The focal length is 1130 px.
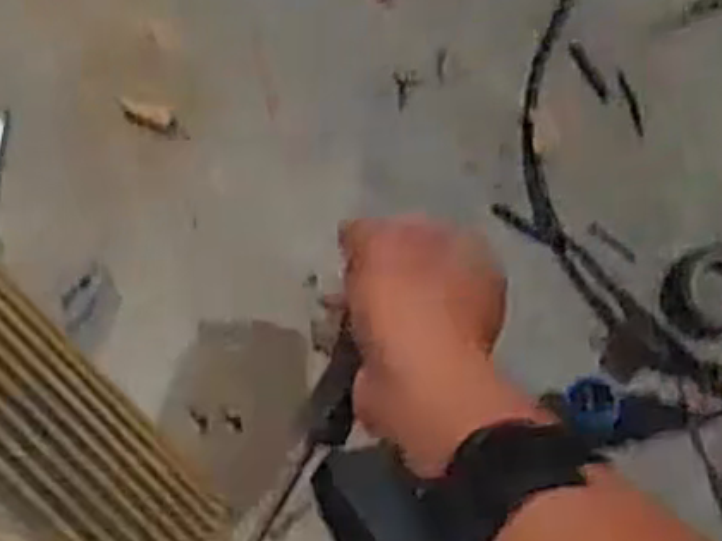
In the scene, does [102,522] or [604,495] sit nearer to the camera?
[102,522]

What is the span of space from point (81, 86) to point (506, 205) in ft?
0.916

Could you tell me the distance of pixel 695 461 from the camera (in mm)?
744

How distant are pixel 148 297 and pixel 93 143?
0.338 feet

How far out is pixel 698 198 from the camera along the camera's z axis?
0.761 m

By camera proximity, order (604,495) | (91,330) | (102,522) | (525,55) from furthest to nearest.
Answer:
(525,55) > (91,330) > (604,495) > (102,522)

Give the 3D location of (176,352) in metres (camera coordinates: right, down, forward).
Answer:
(-0.115, 0.052, 0.695)

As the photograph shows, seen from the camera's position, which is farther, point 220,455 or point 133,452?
point 220,455

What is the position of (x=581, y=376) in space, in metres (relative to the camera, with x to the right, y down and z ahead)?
(0.131, 0.065, 0.710)

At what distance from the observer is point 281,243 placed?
709 mm

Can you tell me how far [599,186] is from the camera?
2.467ft

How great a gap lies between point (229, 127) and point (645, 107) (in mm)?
269

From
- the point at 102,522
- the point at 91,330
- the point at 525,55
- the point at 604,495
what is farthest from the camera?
the point at 525,55

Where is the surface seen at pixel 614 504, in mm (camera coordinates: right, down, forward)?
(83, 78, 393)

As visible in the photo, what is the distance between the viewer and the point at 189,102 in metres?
0.706

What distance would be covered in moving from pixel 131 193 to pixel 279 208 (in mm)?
93

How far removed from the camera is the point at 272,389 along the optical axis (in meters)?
0.700

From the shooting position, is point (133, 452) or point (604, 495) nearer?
point (133, 452)

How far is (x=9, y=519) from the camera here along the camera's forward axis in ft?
0.838

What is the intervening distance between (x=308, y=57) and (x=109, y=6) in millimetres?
131

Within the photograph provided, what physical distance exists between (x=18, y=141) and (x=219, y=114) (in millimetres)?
128

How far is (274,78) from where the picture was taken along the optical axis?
0.718m

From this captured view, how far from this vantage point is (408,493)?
1.347ft
